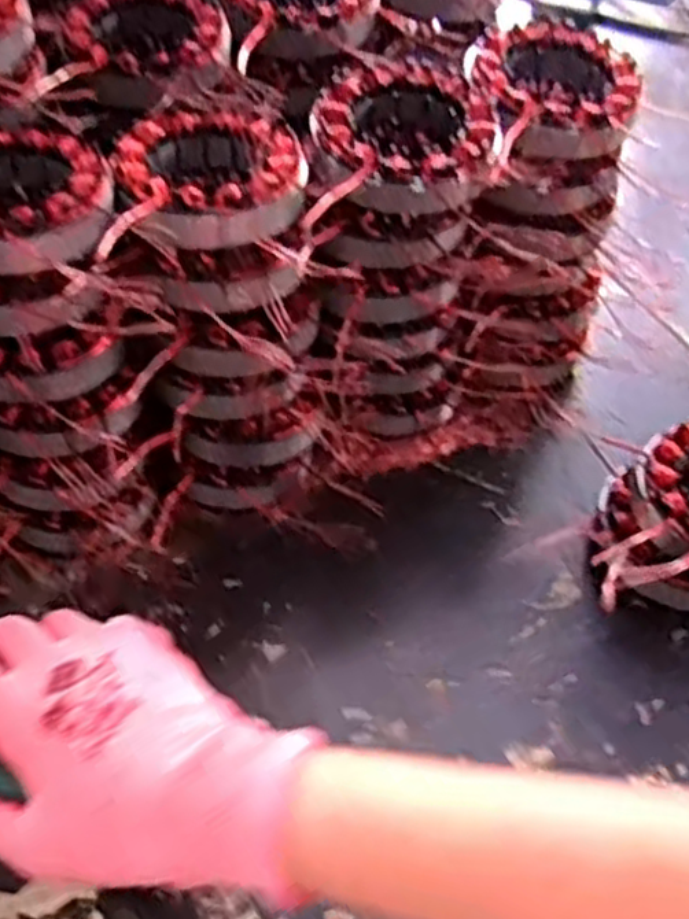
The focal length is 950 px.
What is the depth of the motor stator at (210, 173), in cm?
43.8
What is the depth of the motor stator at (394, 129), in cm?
45.9
